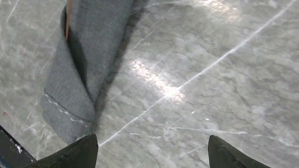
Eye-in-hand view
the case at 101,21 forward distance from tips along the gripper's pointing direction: 18.8 cm
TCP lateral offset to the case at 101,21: left 6.7 cm
